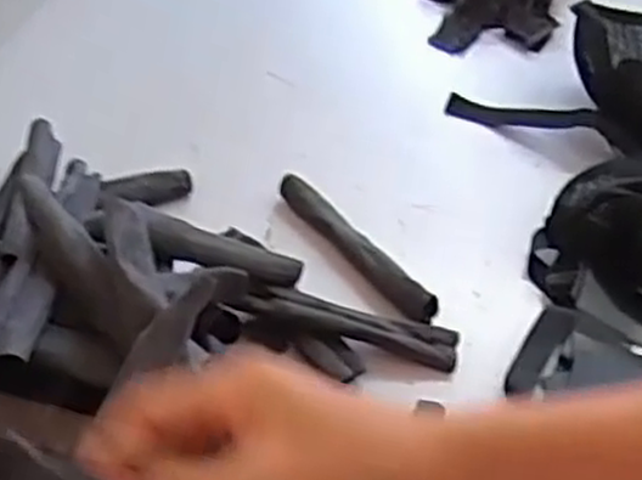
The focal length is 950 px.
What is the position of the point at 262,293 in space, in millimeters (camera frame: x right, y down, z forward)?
(-46, 42, 745)

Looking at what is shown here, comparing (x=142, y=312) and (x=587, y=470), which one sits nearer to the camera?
(x=587, y=470)

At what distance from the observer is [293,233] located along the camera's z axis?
83.2 centimetres

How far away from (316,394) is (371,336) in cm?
38.1

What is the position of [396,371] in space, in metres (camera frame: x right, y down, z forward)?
(0.060, 0.104, 0.750)

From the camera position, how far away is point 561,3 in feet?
3.674

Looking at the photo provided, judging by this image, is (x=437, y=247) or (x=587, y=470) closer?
(x=587, y=470)

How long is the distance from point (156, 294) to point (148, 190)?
23.8 cm

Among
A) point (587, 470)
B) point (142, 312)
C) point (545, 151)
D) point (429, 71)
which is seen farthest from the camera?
point (429, 71)

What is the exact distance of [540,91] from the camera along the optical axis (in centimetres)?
100.1

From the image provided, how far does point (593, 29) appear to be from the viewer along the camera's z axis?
0.960 m

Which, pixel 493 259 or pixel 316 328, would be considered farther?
pixel 493 259

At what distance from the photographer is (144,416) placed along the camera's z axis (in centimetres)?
36.8

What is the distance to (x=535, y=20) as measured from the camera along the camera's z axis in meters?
1.049

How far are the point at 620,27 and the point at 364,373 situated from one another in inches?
18.80

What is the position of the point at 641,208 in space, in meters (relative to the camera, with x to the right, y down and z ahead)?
(0.276, -0.027, 0.809)

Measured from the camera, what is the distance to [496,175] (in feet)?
3.161

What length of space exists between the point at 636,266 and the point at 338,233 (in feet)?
0.856

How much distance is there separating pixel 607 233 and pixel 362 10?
1.505 feet

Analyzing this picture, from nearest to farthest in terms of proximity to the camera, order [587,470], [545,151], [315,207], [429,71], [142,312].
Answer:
[587,470] → [142,312] → [315,207] → [545,151] → [429,71]

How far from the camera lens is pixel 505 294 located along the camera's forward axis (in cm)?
82.1

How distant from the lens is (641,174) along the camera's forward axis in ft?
2.744

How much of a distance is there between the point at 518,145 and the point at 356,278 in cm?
26.0
